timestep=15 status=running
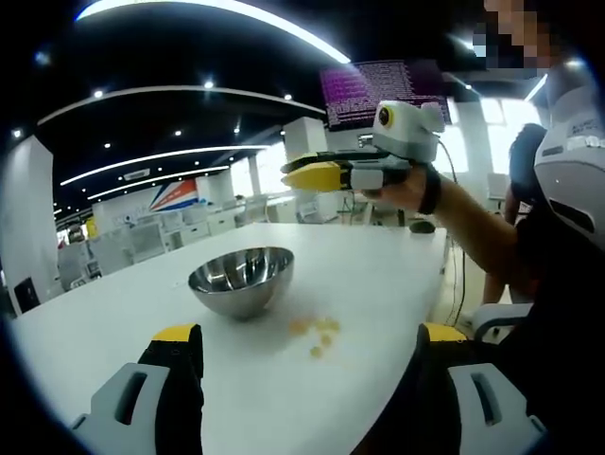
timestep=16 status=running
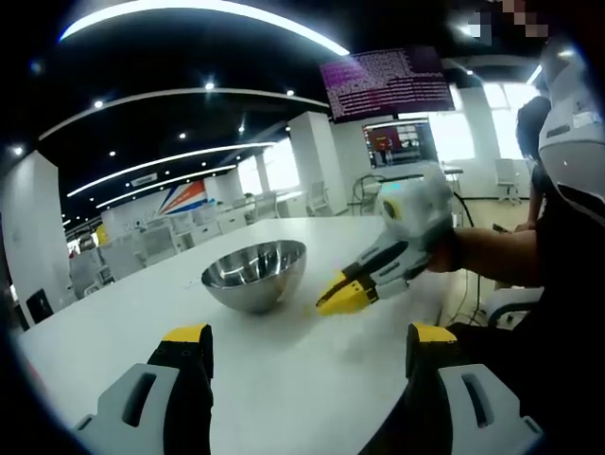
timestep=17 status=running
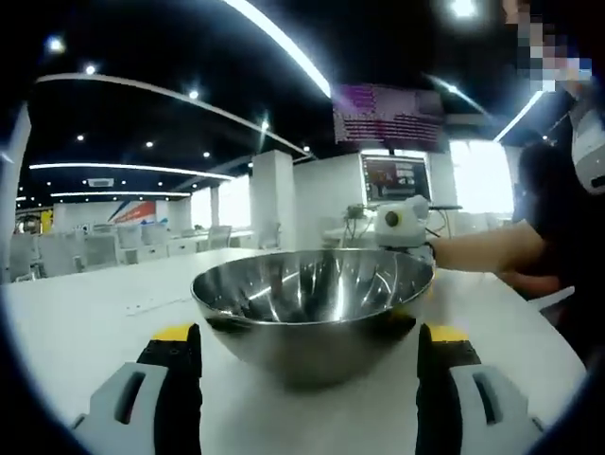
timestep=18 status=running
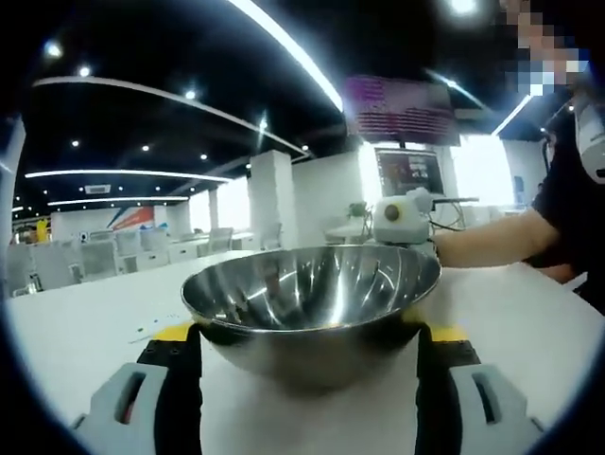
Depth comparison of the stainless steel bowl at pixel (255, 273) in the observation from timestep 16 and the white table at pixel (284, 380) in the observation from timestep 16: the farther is the stainless steel bowl.
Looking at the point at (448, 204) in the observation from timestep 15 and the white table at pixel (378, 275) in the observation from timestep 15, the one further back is the white table at pixel (378, 275) in the observation from timestep 15.
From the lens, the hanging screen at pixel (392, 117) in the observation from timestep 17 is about 30.8 in away.
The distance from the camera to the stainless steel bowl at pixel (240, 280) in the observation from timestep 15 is 16.3 in.
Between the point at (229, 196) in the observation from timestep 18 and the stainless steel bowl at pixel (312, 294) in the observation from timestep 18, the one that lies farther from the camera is the point at (229, 196) in the observation from timestep 18.
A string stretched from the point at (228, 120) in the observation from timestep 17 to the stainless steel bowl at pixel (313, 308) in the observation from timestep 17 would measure 148.6 in.
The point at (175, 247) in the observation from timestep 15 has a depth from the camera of 84.9 in.
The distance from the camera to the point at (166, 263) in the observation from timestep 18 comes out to 71.7 in.
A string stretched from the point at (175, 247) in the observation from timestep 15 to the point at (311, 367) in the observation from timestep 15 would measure 102.4 in.
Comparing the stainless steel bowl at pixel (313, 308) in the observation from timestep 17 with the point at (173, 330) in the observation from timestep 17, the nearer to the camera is the point at (173, 330) in the observation from timestep 17.
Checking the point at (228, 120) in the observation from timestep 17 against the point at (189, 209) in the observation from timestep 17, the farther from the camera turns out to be the point at (189, 209) in the observation from timestep 17.
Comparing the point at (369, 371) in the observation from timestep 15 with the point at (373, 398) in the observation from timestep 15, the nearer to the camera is the point at (373, 398) in the observation from timestep 15.
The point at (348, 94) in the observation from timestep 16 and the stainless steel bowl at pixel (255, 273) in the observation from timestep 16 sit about 34.1 in from each other.
